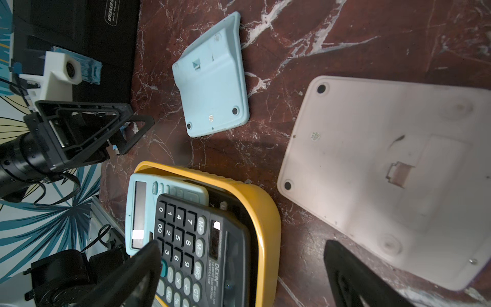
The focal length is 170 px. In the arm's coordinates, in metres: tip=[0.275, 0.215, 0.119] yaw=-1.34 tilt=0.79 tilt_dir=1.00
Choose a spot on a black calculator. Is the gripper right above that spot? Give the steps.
Black calculator: at (202, 236)
Spot straight below the gripper: (301, 208)
Error right in the picture ~ -0.084 m
Error up in the picture ~ -0.025 m
Picture right, in the arm's axes = (cos(yaw), sin(yaw)) = (cos(-1.34), sin(-1.34)) = (0.229, -0.973)
Picture up, in the arm's axes = (-sin(yaw), cos(yaw)) = (0.973, 0.229)
Move = error right * picture right + error up * picture up = -0.084 * (0.229, -0.973) + (-0.025) * (0.973, 0.229) = (-0.044, 0.076) m
New position = tip + move = (0.275, 0.215) + (-0.044, 0.076) = (0.231, 0.291) m
Distance to move = sqrt((-0.044)**2 + 0.076**2) = 0.088 m
Lined up (within 0.02 m)? 0.088 >= 0.02, so no
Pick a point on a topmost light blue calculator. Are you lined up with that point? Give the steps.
Topmost light blue calculator: at (147, 186)
Spot straight below the gripper: (301, 208)
Error right in the picture ~ -0.211 m
Error up in the picture ~ 0.013 m
Picture right, in the arm's axes = (cos(yaw), sin(yaw)) = (cos(-1.34), sin(-1.34)) = (0.229, -0.973)
Picture up, in the arm's axes = (-sin(yaw), cos(yaw)) = (0.973, 0.229)
Move = error right * picture right + error up * picture up = -0.211 * (0.229, -0.973) + 0.013 * (0.973, 0.229) = (-0.036, 0.208) m
New position = tip + move = (0.275, 0.215) + (-0.036, 0.208) = (0.239, 0.423) m
Distance to move = sqrt((-0.036)**2 + 0.208**2) = 0.211 m
Lined up (within 0.02 m)? 0.211 >= 0.02, so no
